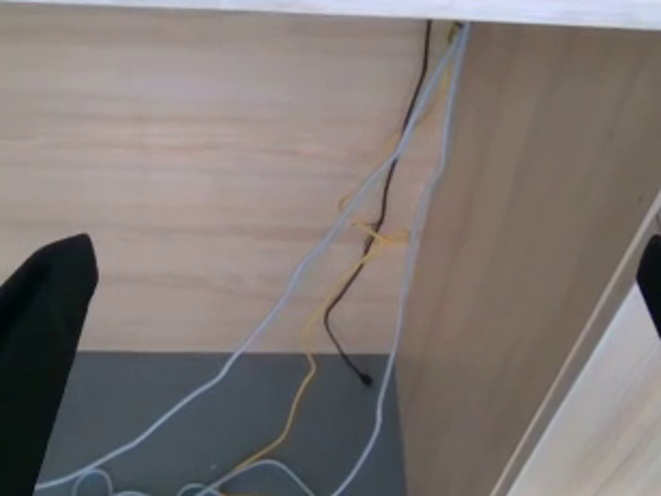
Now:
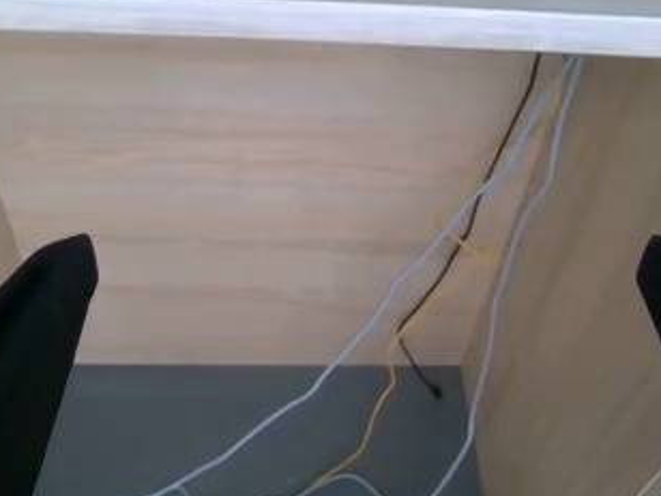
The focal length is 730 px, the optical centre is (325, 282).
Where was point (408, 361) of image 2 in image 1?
[335, 349]
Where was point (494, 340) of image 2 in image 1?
[413, 326]
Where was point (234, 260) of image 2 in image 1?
[152, 245]
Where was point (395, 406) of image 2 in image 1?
[316, 394]
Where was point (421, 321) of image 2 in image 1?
[345, 308]
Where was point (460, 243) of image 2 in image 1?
[375, 228]
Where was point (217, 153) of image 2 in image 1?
[121, 136]
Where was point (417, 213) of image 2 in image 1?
[329, 198]
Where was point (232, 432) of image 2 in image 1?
[158, 417]
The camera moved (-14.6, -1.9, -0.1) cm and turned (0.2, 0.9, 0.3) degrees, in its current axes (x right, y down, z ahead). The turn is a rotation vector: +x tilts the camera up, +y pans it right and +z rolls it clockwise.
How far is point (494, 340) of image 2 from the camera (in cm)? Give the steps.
Same point in image 1: (413, 326)
Lens distortion: small
Corrected for the turn = (413, 326) rotated by (-0.2, -0.9, -0.3) degrees = (402, 328)
Disparity in x = 402 - 494 = -92 px
Pixels from centre = 402 - 325 = 77 px
Depth = (focal length · move right - pixels from centre · move ahead) / disparity = (730 · (-14.6) - 77 · (-0.1)) / (-92) = (-10658 - (-7.7)) / (-92) = -10650.3 / (-92) = 115.8 cm
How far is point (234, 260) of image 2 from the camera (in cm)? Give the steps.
Same point in image 1: (152, 245)
Lens distortion: small
Corrected for the turn = (152, 245) rotated by (-0.2, -0.9, -0.3) degrees = (140, 248)
Disparity in x = 140 - 234 = -94 px
Pixels from centre = 140 - 325 = -185 px
Depth = (focal length · move right - pixels from centre · move ahead) / disparity = (730 · (-14.6) - (-185) · (-0.1)) / (-94) = (-10658 - 18.5) / (-94) = -10676.5 / (-94) = 113.6 cm
